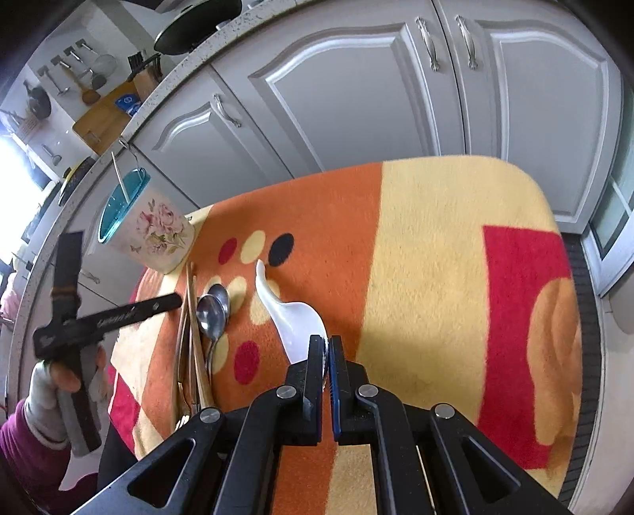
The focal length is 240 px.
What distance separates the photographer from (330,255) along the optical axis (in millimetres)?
196

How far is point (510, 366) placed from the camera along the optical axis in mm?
101

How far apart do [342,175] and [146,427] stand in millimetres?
370

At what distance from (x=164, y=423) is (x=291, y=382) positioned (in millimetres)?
212

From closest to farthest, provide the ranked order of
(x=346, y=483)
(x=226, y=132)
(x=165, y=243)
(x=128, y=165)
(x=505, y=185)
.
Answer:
(x=346, y=483), (x=505, y=185), (x=165, y=243), (x=226, y=132), (x=128, y=165)

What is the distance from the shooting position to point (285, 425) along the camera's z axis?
6.9cm

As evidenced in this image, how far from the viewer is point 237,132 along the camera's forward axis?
498 mm

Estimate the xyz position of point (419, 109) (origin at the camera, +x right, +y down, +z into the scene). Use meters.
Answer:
(0.192, -0.331, 0.355)

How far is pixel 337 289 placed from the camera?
7.01 inches

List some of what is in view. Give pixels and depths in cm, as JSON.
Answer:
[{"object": "holder", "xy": [159, 234], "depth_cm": 26.9}, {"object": "white ceramic spoon", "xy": [289, 313], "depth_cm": 16.2}]

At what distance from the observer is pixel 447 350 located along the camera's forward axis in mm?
124

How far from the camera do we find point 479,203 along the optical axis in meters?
0.157

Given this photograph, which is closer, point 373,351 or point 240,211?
point 373,351

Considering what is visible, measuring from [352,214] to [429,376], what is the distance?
146 millimetres

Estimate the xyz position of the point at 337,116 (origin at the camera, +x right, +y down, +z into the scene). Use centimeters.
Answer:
(3.9, -34.1, 42.2)

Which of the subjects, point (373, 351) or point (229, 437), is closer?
point (229, 437)

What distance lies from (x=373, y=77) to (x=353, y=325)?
0.437 meters

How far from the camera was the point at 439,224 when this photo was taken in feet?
0.543
